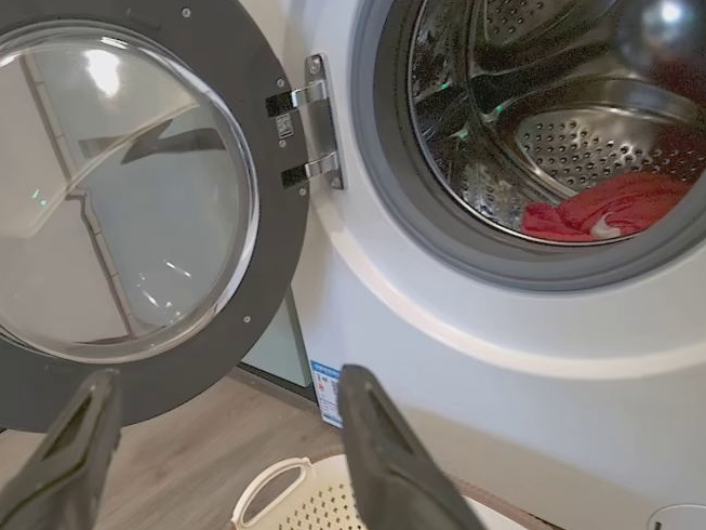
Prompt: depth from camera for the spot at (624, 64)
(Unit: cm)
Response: 71.0

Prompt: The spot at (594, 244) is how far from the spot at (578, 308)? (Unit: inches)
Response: 2.2

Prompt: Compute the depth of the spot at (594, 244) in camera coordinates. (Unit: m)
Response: 0.511

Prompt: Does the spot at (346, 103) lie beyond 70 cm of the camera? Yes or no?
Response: no

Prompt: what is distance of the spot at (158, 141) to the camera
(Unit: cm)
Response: 45.8

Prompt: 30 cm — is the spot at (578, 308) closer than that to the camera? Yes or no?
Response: no

